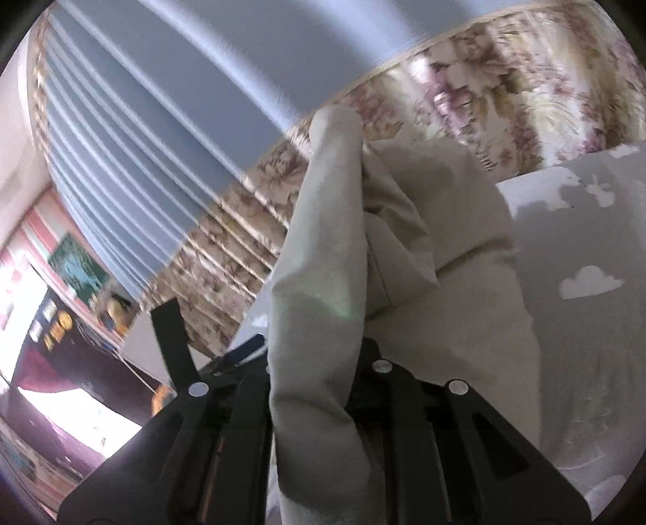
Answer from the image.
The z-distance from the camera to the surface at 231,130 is 48.7cm.
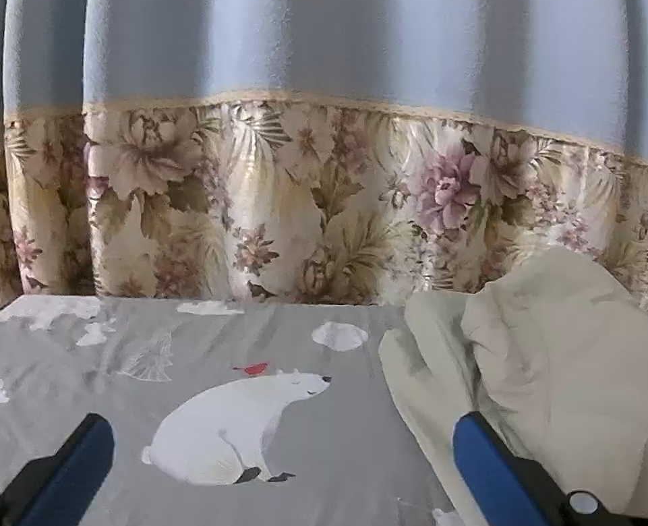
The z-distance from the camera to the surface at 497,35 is 47.7cm.
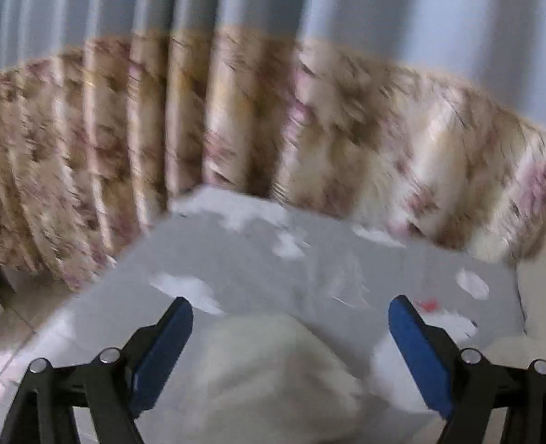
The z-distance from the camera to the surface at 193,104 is 43.2cm.
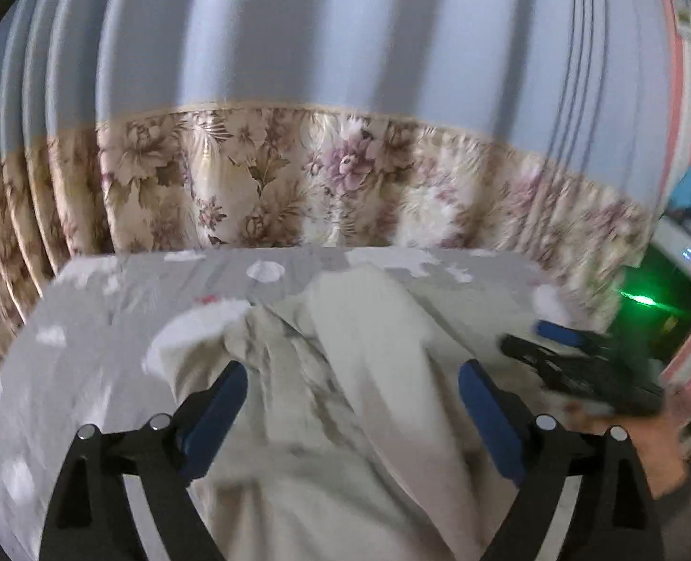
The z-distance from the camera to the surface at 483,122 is 48.6cm.
